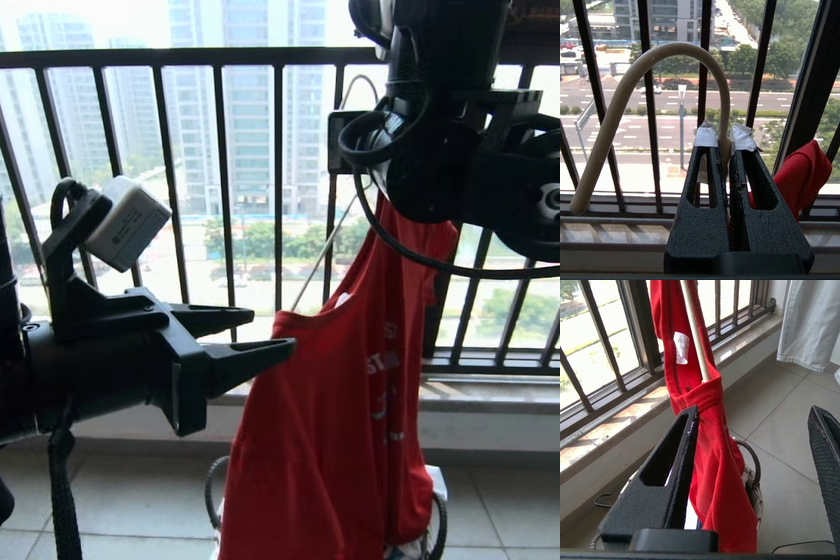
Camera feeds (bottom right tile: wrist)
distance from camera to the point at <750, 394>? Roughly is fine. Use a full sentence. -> Along the camera's viewing axis, the point at <750, 394> is 111 centimeters out.
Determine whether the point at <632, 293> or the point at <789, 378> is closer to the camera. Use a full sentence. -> When the point at <632, 293> and the point at <789, 378> are compared by distance to the camera, the closer is the point at <632, 293>.
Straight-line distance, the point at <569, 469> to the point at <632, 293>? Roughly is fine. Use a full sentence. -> In the real scene, the point at <569, 469> and the point at <632, 293> are separated by 45 centimeters, point to point.
